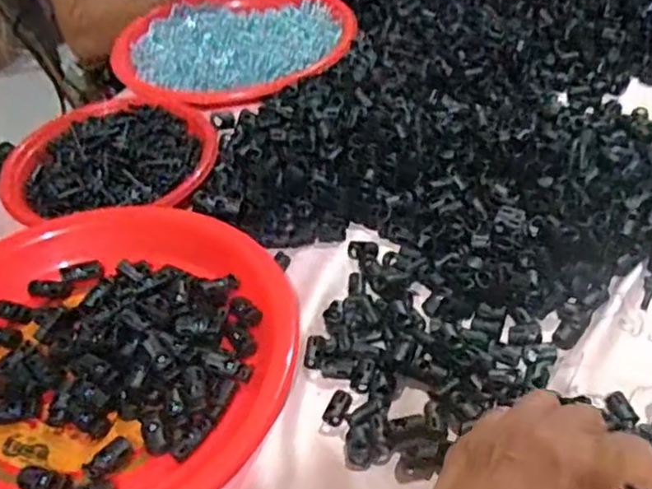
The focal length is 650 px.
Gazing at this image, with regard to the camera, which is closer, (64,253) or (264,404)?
(264,404)

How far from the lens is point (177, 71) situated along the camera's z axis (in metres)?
0.626

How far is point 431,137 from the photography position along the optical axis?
0.496 meters

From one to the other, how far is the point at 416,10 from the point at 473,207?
9.99 inches

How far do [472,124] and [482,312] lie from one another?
17.2cm

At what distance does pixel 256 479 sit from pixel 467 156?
0.273m

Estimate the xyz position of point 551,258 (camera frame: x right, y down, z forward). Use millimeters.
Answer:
(143, 10, 402)

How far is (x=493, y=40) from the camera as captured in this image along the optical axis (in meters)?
0.584

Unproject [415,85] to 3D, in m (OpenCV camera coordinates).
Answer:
(0.075, -0.124, 0.551)

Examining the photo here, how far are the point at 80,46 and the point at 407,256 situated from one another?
23.37 inches

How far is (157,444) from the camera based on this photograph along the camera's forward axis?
14.09 inches

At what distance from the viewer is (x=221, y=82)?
606 millimetres

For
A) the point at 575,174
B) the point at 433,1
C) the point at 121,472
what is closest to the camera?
the point at 121,472

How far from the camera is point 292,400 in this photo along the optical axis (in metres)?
0.370

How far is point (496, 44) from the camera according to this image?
582mm

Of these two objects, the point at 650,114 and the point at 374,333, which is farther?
the point at 650,114

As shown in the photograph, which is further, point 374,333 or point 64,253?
point 64,253

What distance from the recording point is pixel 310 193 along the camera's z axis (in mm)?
480

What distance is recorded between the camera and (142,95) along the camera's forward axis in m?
0.604

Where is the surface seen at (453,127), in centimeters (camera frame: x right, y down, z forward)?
(9.7, -8.4, 50.1)

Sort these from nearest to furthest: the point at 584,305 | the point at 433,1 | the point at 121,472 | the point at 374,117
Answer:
the point at 121,472
the point at 584,305
the point at 374,117
the point at 433,1

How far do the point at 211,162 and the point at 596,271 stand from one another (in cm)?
29.8

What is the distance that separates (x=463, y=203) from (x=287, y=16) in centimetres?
30.5
